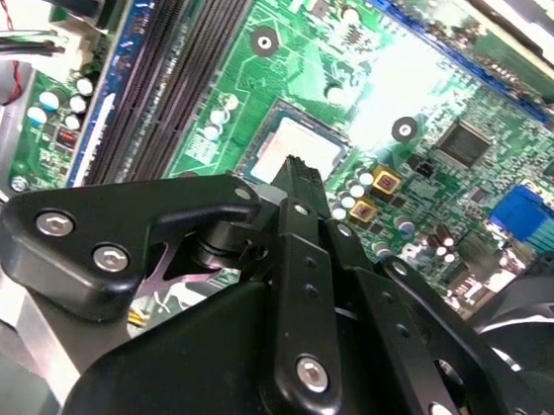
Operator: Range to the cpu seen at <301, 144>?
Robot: 18.2 cm.
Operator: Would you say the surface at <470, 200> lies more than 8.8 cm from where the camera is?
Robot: Yes.
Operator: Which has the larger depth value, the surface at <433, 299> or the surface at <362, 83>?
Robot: The surface at <362, 83>.
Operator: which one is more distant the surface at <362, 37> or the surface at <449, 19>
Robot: The surface at <362, 37>.
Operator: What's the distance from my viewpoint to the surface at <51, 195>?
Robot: 7.6 cm.
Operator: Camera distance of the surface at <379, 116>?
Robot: 18.1 cm.
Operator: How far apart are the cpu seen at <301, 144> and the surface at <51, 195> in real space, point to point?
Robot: 12.2 cm.
